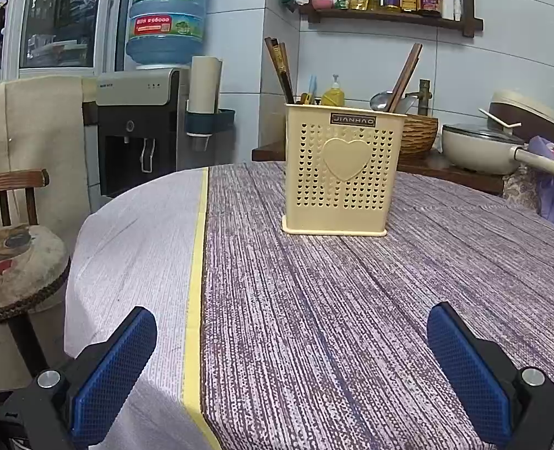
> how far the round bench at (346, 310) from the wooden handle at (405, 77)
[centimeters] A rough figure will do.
About 32 cm.
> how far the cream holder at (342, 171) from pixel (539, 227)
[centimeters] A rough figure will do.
About 41 cm.
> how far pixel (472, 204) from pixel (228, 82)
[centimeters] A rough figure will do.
About 87 cm.
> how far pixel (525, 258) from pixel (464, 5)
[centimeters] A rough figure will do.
About 122 cm.
